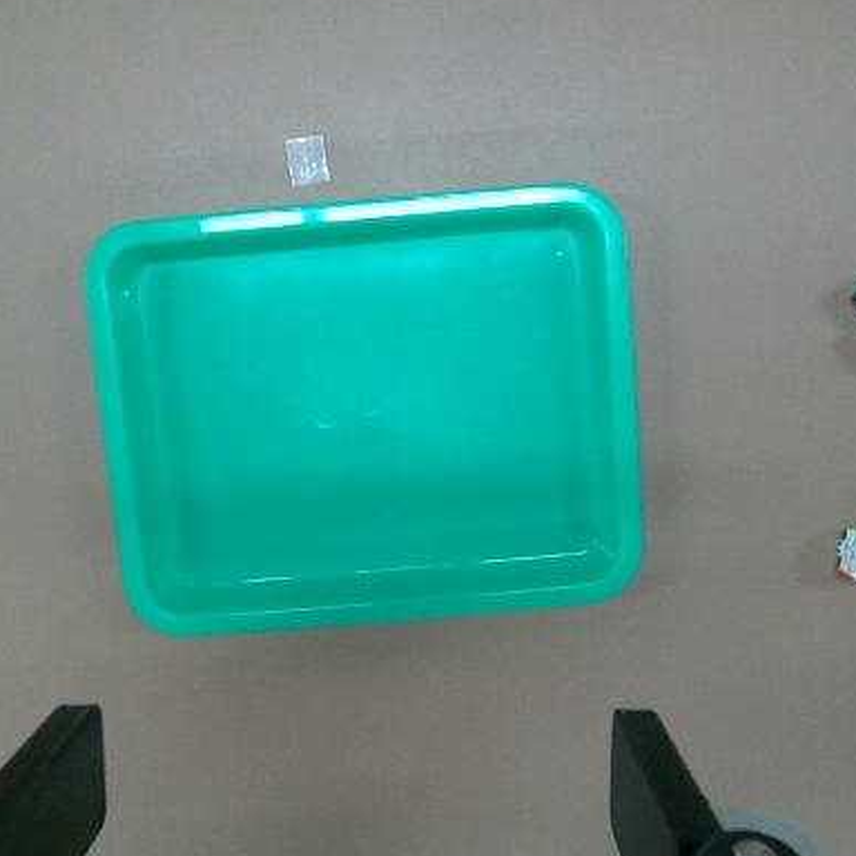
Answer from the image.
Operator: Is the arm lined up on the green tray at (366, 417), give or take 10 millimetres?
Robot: No
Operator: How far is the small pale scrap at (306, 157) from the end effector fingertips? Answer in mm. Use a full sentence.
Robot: The straight-line distance between the gripper tips and the small pale scrap at (306, 157) is 446 millimetres.
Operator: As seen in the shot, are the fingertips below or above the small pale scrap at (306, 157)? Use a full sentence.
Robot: The fingertips appear below the small pale scrap at (306, 157) in the shot.
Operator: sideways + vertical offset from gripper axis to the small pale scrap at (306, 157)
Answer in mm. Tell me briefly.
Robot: It's 59 millimetres to the left and 183 millimetres up.
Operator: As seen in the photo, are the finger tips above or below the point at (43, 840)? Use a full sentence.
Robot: The finger tips appear above the point at (43, 840) in the photo.
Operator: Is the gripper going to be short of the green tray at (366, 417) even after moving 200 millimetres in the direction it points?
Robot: Yes
